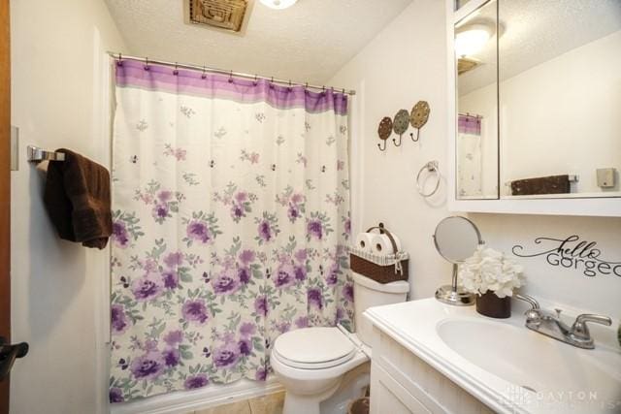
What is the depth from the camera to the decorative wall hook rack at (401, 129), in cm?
139.1
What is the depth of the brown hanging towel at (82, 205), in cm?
85.6
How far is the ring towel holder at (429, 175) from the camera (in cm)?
120.8
